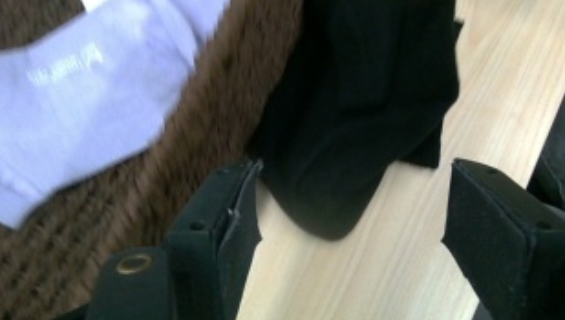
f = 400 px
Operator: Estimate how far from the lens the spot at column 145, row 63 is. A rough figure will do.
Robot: roughly 229 mm
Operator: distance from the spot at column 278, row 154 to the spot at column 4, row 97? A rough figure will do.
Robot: roughly 153 mm
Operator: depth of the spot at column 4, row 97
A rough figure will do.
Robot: roughly 230 mm
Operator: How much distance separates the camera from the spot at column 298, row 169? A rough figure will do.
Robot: roughly 238 mm
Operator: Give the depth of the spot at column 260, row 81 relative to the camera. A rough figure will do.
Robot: roughly 190 mm
